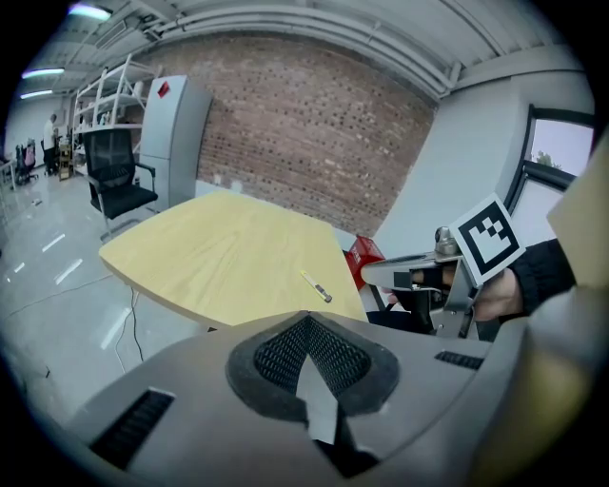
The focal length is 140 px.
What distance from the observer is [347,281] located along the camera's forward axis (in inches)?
14.08

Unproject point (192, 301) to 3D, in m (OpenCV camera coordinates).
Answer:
(-0.171, 0.089, 0.175)

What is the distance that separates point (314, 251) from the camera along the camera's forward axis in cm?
42.7

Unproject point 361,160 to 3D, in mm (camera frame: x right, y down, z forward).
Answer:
(626, -937, 1462)

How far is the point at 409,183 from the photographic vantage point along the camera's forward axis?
148.0 cm

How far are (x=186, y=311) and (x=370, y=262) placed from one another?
1247 millimetres

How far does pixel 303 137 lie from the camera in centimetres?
136.5

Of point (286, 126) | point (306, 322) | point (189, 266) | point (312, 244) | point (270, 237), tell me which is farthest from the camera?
point (286, 126)

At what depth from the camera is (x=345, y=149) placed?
1.415 metres

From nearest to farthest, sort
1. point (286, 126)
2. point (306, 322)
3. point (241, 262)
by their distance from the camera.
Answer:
point (306, 322)
point (241, 262)
point (286, 126)

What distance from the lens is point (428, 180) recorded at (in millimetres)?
1187

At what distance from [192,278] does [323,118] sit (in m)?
1.777

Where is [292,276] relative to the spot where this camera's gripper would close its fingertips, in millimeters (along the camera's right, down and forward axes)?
(-38, 21, 195)

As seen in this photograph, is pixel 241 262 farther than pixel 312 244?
No

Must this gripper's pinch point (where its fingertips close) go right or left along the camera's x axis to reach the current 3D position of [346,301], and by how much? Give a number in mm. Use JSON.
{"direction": "right", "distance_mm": 79}

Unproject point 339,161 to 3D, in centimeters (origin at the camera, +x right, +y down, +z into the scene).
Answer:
(37.1, -91.5, 148.4)

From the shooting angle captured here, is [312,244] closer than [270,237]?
No

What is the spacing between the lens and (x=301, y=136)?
1.361 meters

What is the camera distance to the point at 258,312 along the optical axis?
0.206 metres

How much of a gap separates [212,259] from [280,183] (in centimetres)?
155.4

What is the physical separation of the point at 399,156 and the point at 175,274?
2.092m

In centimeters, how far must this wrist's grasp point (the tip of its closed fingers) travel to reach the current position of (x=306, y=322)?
1.7

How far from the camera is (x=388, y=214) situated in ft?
5.780

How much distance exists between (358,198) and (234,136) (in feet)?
5.428

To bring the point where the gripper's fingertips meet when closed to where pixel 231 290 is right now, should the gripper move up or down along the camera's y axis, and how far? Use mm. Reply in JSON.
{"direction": "down", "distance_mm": 29}

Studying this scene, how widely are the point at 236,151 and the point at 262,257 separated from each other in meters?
1.714
